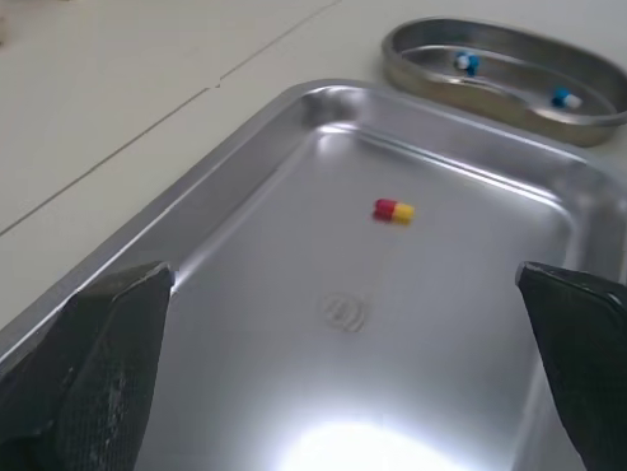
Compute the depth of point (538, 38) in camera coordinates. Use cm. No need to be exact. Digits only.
38
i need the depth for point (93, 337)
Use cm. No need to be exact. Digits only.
7
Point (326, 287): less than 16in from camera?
Yep
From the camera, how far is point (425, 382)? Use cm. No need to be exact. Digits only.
20
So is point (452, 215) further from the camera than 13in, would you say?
Nope
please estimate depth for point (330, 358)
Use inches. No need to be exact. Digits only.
8
